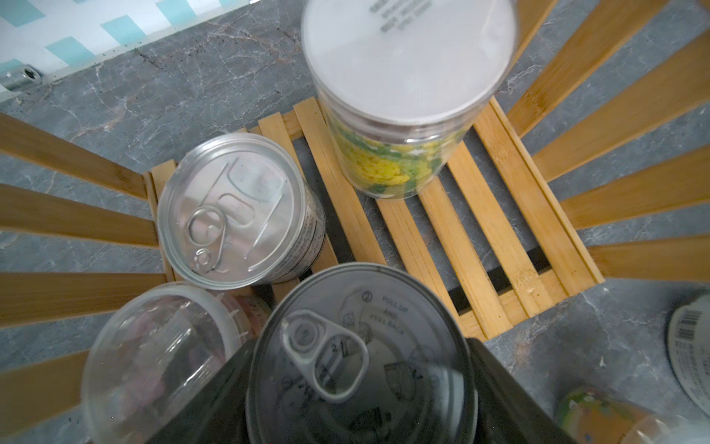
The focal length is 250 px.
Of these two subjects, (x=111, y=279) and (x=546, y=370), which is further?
(x=546, y=370)

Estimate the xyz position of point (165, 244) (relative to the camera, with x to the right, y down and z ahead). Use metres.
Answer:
(-0.093, 0.014, 0.120)

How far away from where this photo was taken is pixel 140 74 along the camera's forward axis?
243mm

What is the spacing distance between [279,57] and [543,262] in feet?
0.918

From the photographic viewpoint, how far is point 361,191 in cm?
17.9

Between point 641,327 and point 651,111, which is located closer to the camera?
point 651,111

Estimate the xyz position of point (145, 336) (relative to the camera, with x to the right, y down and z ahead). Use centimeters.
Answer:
(-9.4, 5.0, 10.9)

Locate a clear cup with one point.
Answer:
(152,358)

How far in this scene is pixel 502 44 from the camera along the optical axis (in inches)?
3.72

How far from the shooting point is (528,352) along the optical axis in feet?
0.586

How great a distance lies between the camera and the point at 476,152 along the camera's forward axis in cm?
20.2

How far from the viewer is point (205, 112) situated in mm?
231

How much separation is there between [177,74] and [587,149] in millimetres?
339

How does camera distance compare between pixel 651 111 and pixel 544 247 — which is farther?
pixel 544 247

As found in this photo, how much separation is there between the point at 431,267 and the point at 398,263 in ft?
0.079

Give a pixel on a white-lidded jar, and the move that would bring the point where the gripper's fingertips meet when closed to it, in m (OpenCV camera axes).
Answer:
[402,76], offset (0.016, -0.099, -0.002)

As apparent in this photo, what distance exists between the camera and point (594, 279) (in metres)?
0.168

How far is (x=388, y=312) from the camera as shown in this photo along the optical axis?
8.8cm

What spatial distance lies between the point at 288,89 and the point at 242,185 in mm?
141
